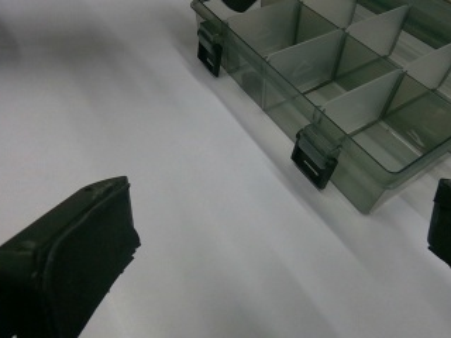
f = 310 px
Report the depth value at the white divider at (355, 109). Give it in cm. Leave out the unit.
17.9

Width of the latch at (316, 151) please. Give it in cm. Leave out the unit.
2.5

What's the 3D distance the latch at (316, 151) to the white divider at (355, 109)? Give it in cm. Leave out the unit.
4.4

